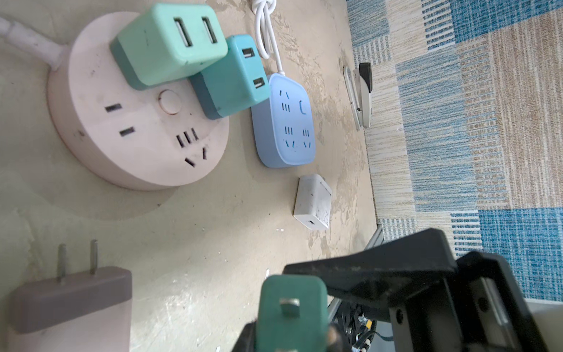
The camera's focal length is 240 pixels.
Prompt: Find the depth of the socket located at (x=136, y=120). In centimetres, please. Digits only.
Response: 14.0

Prompt: What's the spatial distance between the green plug located at (x=289, y=336) and the socket located at (x=136, y=120)? In centimetres, please. Digits only.
Response: 13.0

Prompt: Pixel (x=46, y=135) vs pixel (x=24, y=349): is the first one nearer the camera? (yes/no)
Response: No.

Prompt: please estimate depth for the green plug located at (x=289, y=336)
In centimetres, please. Digits only.
Response: 8.5

Prompt: In terms of depth, which comes first from the camera: pixel (x=488, y=200) or pixel (x=317, y=83)?
Response: pixel (x=317, y=83)

Prompt: Tell me the distance from the viewpoint to pixel (x=416, y=263). In centimetres, please. Digits only.
Response: 10.9

Prompt: How far from the camera would you say pixel (x=13, y=83) is? In centimetres, please. Digits only.
Response: 12.3

Prompt: Pixel (x=178, y=107) is how far from the camera? In centimetres, please. Digits only.
Response: 16.1

